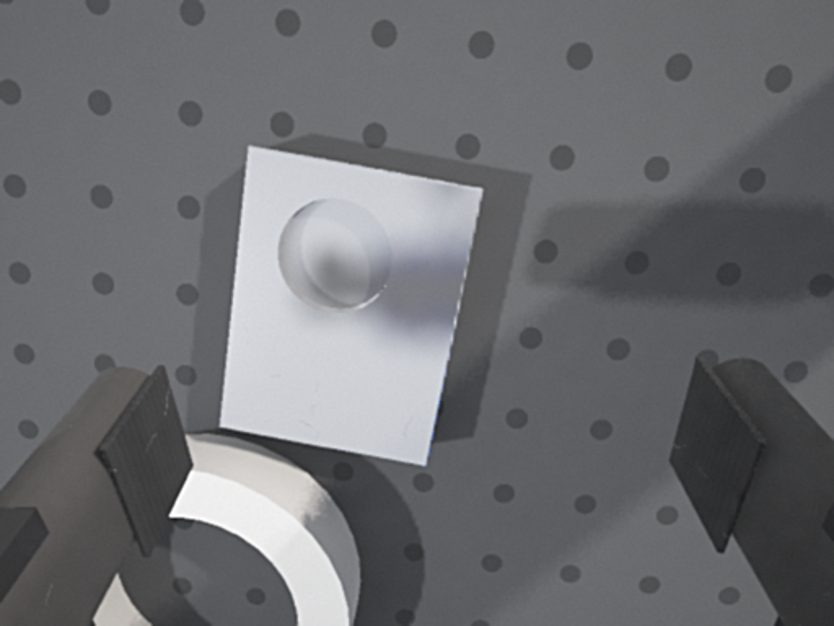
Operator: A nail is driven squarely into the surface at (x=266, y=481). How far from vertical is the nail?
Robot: 90°
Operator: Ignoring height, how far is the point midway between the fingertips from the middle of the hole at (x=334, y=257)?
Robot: 3.5 cm
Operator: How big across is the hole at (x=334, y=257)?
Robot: 3.3 cm
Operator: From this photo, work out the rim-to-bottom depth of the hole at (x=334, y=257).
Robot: 0.6 cm
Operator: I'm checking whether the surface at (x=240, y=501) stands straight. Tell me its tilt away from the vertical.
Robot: 90°
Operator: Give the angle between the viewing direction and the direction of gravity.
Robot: 14°
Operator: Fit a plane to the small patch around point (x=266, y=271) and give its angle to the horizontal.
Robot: 0°
